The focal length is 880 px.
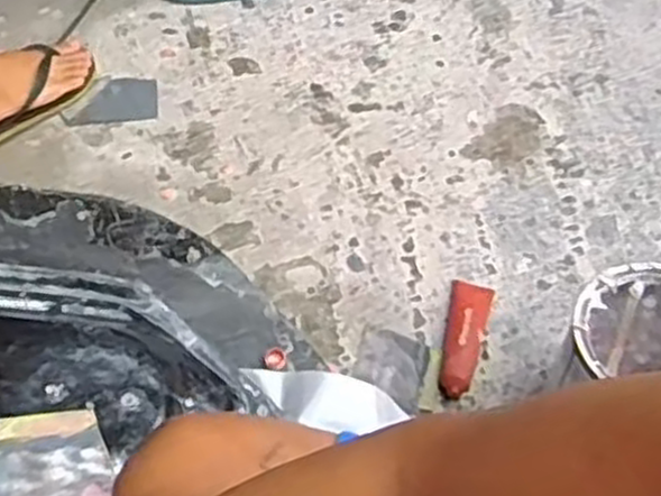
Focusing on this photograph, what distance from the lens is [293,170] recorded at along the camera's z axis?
4.009 feet

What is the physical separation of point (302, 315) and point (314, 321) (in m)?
0.017

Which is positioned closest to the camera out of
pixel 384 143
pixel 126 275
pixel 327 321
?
pixel 126 275

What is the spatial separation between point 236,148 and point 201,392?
58.7cm

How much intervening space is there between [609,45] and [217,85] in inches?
23.52

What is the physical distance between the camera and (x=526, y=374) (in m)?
1.050

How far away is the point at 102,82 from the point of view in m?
1.315

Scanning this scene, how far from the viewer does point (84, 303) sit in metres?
0.744

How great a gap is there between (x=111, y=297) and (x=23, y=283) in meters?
0.076

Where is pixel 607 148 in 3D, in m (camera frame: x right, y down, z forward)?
(0.377, -0.136, 1.251)

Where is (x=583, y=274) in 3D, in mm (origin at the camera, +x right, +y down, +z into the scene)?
(311, 33, 1128)

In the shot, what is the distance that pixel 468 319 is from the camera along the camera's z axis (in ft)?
3.480

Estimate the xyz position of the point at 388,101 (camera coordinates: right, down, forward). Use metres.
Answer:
(0.082, -0.214, 1.305)

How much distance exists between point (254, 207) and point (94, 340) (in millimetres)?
497

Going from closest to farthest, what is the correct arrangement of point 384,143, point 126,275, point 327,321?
1. point 126,275
2. point 327,321
3. point 384,143

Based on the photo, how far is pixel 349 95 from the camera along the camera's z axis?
4.299 ft

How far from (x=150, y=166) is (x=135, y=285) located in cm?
48.8

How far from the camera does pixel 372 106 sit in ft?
4.267

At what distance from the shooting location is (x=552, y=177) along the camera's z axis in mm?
1218

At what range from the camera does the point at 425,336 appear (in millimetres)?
1067

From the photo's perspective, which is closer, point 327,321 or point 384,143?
point 327,321
